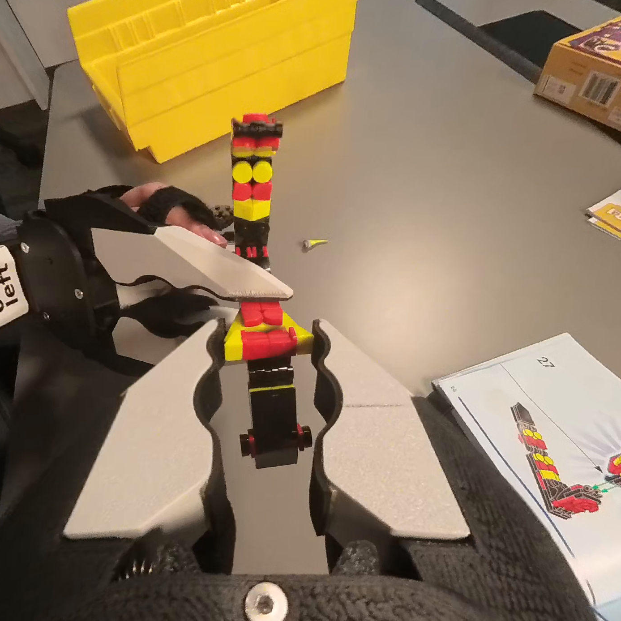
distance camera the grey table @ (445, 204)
36.1 cm.
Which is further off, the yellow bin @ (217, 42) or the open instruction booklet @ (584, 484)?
The yellow bin.
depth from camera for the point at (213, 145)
44.6 cm.
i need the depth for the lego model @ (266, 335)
13.0 cm.
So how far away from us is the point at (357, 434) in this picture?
8.1 cm.
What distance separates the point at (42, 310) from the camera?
19.9 cm.
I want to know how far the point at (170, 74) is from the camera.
37.4 cm.
